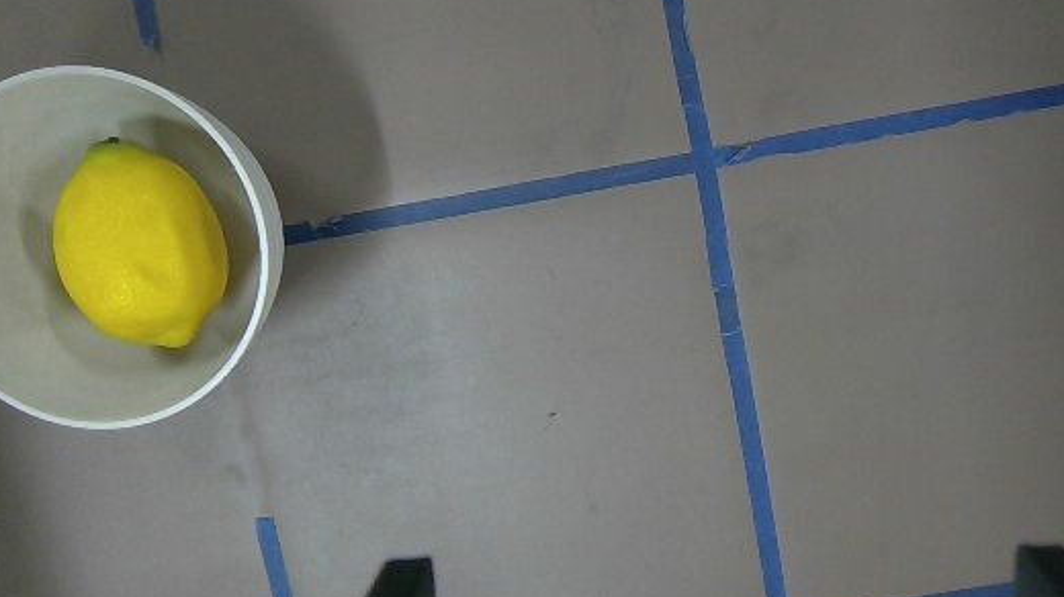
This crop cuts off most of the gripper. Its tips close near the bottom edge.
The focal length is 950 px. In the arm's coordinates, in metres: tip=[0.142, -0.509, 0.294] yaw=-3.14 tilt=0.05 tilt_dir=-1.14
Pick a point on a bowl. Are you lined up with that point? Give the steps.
Bowl: pixel (56, 369)
Going straight down, the gripper lands at: (688, 309)
Error right in the picture ≈ -0.278 m
Error up in the picture ≈ -0.014 m
Picture right, in the arm's axes = (cos(yaw), sin(yaw)) = (cos(-3.14), sin(-3.14)) = (-1.000, -0.002)
Picture up, in the arm's axes = (-sin(yaw), cos(yaw)) = (0.002, -1.000)
Move = error right × picture right + error up × picture up = -0.278 × (-1.000, -0.002) + (-0.014) × (0.002, -1.000) = (0.278, 0.015) m
Target = tip + move = (0.142, -0.509) + (0.278, 0.015) = (0.420, -0.494) m
Length of the move = √(0.278² + 0.015²) = 0.278 m
Lined up (within 0.02 m)? 0.278 ≥ 0.02, so no
